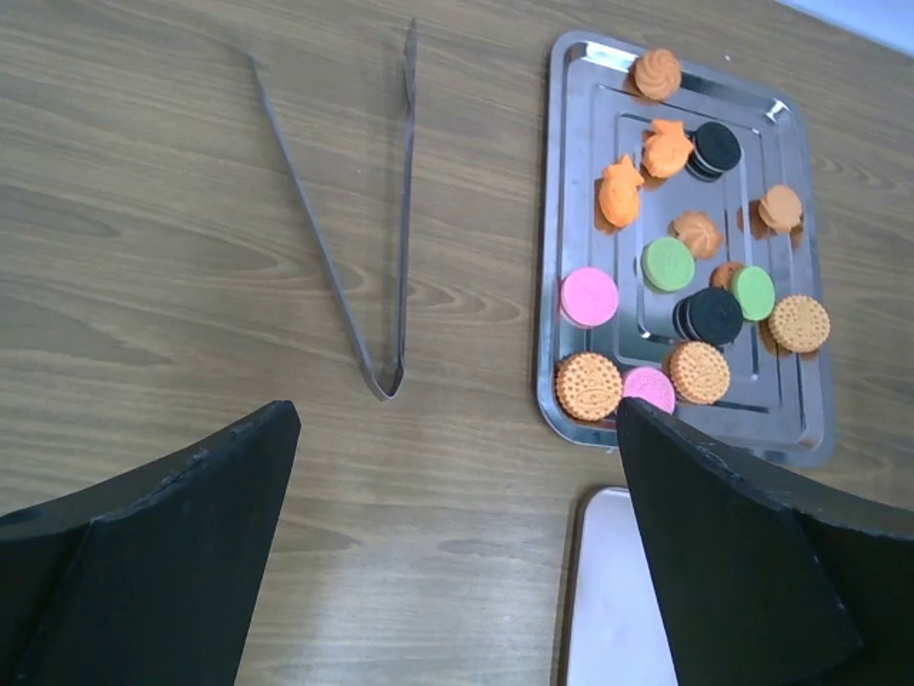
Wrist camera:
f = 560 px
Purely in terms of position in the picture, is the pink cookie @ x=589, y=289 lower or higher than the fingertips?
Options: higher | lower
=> higher
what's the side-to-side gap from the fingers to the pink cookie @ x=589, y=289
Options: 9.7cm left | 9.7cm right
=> 9.7cm right
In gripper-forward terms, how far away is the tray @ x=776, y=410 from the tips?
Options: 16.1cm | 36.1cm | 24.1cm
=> 16.1cm
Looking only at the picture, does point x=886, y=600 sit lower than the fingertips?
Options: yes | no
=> yes
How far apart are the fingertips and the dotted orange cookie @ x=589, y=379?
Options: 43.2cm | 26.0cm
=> 26.0cm
